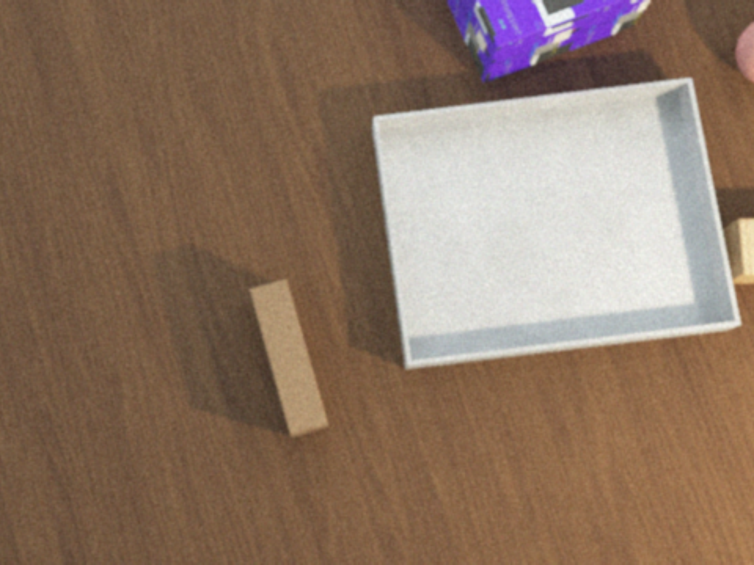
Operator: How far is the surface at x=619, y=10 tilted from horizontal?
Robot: 90°
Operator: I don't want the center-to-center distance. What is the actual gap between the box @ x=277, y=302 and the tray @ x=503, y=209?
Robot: 0.055m
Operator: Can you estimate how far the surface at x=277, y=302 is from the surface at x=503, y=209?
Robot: 0.157m
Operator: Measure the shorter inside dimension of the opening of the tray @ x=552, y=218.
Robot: 0.151m
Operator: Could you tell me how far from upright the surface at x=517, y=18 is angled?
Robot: 90°
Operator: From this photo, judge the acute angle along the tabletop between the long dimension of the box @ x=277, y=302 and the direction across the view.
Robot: 73°
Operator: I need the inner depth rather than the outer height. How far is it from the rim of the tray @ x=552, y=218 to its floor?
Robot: 0.020m
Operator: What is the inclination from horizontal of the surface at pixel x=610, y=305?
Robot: 0°
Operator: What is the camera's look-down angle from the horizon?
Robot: 79°
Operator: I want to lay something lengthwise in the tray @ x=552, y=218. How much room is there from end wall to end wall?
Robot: 0.194m
